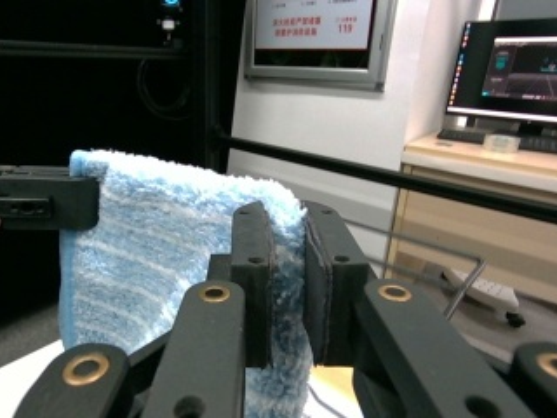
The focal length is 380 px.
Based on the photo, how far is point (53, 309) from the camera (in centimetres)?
151.6

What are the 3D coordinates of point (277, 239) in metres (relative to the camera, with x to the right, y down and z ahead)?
(0.000, 0.009, 0.108)

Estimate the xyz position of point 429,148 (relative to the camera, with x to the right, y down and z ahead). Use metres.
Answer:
(0.509, -0.204, 1.326)

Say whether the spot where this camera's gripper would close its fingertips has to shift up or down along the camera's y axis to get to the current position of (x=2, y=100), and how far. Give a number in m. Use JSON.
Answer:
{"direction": "up", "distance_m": 0.332}

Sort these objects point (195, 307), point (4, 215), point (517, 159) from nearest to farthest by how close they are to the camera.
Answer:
point (195, 307) < point (4, 215) < point (517, 159)

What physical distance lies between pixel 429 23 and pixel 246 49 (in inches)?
28.43

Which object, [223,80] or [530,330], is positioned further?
[530,330]

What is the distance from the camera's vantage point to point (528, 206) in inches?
35.91

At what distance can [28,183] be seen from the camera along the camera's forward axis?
0.15 m

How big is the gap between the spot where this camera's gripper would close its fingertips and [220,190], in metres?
0.04

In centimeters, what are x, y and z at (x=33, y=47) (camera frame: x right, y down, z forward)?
(-68.9, -45.4, 100.9)

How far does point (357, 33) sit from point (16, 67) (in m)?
1.10

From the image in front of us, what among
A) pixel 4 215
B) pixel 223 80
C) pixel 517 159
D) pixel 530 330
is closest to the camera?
pixel 4 215

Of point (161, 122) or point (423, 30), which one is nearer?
point (423, 30)

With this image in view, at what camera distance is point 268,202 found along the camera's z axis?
0.401ft

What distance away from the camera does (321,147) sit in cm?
154.1

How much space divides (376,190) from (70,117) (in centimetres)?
113.2

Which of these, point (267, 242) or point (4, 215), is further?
point (4, 215)

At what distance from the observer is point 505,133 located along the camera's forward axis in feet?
5.17

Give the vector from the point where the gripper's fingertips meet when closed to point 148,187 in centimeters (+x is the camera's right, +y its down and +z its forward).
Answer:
(-5.6, -1.6, 4.6)

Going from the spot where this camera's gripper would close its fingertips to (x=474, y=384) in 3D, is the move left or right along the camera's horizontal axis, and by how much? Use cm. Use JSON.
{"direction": "right", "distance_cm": 2.5}

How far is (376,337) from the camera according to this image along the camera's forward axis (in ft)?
0.21

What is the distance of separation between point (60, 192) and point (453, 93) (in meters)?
1.72

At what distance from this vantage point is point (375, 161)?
142.6 centimetres

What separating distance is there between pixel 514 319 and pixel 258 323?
1.85 m

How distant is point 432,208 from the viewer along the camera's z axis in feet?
4.61

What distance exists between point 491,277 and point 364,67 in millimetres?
845
